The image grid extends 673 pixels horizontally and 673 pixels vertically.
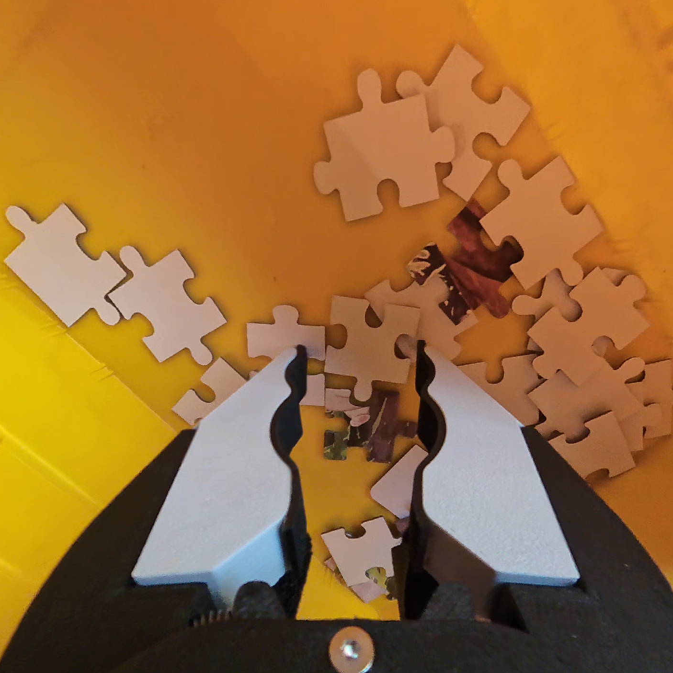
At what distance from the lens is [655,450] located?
15.1 centimetres

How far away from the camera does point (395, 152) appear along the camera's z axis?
0.454ft

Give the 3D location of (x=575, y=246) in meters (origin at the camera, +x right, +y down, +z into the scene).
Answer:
(0.088, -0.032, 0.139)

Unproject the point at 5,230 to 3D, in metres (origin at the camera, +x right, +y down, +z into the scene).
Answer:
(-0.120, -0.037, 0.158)

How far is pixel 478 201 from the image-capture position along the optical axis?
0.464 ft

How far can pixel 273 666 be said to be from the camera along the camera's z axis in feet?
0.146

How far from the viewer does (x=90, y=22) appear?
0.463ft

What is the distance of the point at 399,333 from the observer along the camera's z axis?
15.2cm

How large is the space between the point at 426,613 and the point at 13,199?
187 mm

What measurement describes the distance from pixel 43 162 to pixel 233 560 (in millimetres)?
156

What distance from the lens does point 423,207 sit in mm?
143

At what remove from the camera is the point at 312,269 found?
0.151 metres

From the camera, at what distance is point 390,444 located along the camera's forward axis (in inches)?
6.38

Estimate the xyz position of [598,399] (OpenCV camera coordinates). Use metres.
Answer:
(0.108, 0.026, 0.147)

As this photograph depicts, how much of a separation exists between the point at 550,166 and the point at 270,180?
0.319 ft

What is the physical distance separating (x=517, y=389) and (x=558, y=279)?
1.77 inches
